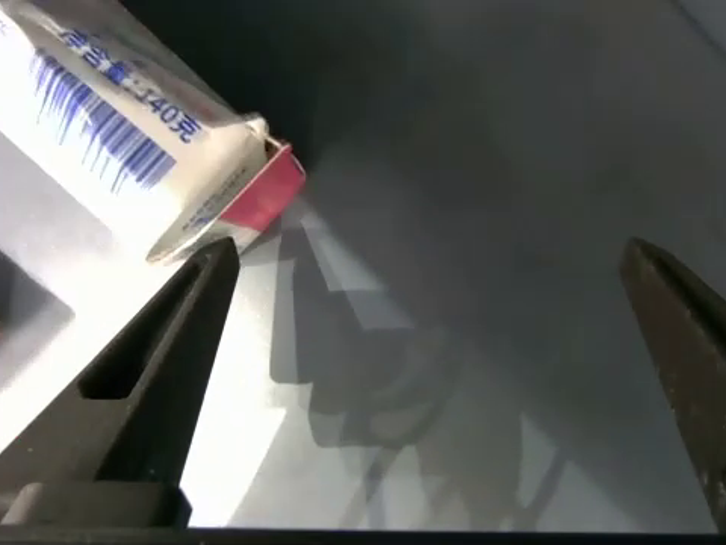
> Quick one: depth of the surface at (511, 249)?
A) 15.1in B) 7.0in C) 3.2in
B) 7.0in
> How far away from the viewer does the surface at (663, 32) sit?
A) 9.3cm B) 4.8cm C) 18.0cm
C) 18.0cm
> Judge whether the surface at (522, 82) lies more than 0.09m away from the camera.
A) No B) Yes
B) Yes
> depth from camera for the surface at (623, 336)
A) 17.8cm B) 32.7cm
A) 17.8cm
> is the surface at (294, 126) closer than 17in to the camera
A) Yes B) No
A) Yes
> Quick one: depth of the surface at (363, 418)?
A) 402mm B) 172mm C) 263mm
B) 172mm
